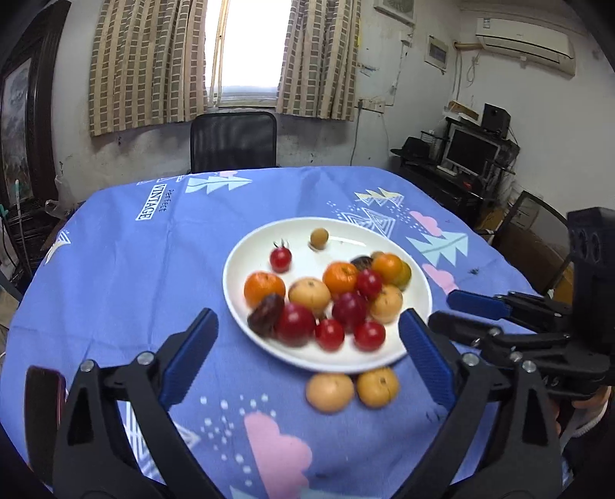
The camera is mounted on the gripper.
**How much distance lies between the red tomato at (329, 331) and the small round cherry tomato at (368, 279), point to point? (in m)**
About 0.069 m

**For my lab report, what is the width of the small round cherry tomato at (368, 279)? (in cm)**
About 3.0 cm

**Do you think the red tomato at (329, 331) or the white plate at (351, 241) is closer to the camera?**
The red tomato

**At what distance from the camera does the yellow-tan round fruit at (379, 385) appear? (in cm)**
About 17.4 cm

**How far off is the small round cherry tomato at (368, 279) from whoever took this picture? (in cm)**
About 24.2 cm

